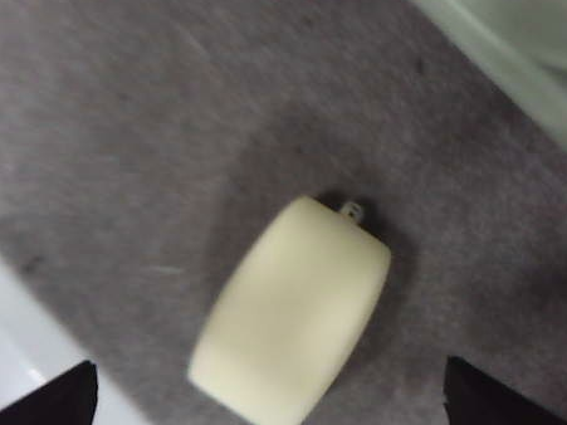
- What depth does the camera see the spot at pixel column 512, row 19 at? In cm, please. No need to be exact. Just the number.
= 10
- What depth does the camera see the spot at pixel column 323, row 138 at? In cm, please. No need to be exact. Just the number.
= 17
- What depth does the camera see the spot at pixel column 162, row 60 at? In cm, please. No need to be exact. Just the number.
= 18
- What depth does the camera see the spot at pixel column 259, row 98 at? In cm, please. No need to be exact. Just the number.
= 18
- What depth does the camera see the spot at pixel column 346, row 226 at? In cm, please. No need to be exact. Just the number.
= 15
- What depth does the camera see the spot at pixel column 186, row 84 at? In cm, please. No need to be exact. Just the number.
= 18
